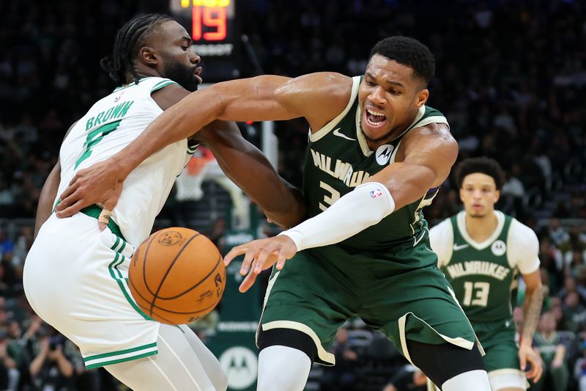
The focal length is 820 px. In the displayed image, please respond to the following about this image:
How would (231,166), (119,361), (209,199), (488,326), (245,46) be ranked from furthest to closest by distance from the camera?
(209,199)
(245,46)
(488,326)
(231,166)
(119,361)

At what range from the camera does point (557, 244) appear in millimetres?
12422

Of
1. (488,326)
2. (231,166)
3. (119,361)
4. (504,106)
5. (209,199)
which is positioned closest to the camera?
(119,361)

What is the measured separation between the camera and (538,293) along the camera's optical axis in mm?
5922

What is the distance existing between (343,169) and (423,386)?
5.01 m

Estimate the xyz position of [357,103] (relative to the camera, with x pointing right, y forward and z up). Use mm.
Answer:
(305, 3869, 430)

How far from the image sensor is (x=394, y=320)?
393cm

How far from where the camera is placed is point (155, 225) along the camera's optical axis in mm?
12281

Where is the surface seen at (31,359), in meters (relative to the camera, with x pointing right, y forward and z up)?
(-3.32, 10.46, -2.08)

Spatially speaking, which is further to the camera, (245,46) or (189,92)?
(245,46)

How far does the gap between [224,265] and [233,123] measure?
1082 mm

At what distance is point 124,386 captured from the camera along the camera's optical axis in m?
10.2

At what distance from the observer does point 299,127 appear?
52.1 feet

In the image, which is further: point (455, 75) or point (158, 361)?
point (455, 75)

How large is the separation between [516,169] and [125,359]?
11.9 metres

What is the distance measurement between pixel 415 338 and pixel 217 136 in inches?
53.0

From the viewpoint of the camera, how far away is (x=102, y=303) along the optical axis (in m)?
3.37

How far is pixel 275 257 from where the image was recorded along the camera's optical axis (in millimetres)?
3020

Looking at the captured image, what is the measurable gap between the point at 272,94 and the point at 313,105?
0.64 ft

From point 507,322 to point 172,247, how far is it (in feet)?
11.2

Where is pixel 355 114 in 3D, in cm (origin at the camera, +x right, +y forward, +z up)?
(29, 386, 38)

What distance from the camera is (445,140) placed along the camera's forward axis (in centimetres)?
371

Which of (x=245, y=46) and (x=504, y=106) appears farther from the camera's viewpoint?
(x=504, y=106)
